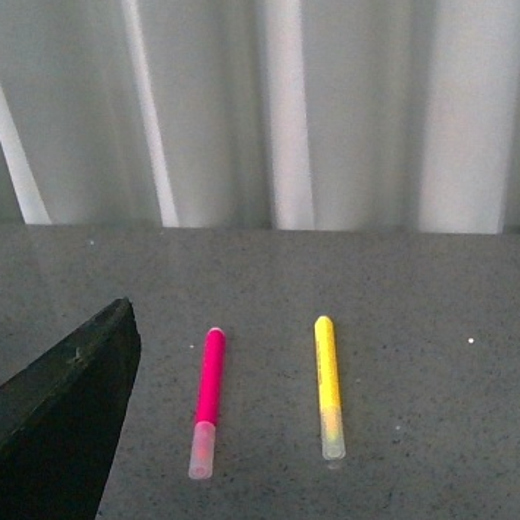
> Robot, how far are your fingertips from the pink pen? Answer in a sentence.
The straight-line distance between the gripper tips and the pink pen is 39.8 centimetres.
